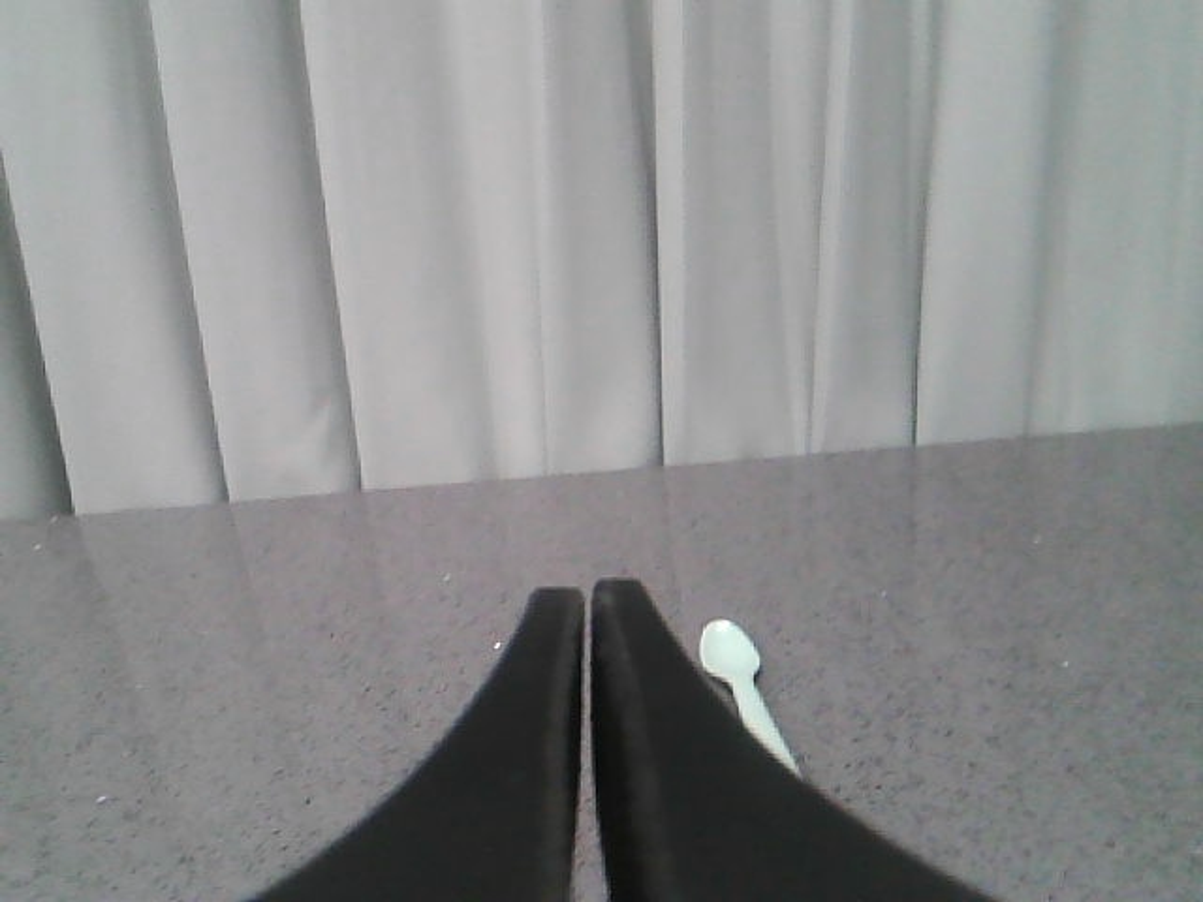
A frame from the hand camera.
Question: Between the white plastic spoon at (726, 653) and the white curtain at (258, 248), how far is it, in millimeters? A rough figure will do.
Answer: 501 mm

